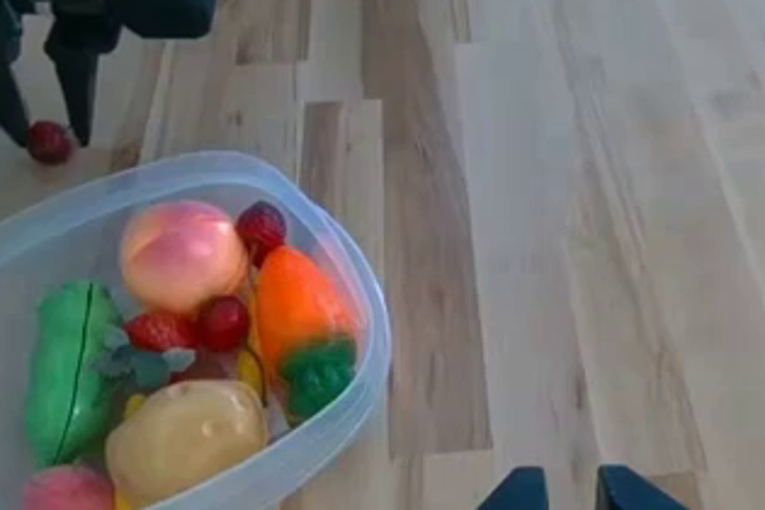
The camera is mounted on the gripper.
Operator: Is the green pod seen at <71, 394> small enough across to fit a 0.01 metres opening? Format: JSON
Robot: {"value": false}
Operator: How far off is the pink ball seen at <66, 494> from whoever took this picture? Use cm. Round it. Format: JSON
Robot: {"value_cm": 29}
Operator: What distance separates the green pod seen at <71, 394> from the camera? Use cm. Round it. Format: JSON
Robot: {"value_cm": 31}
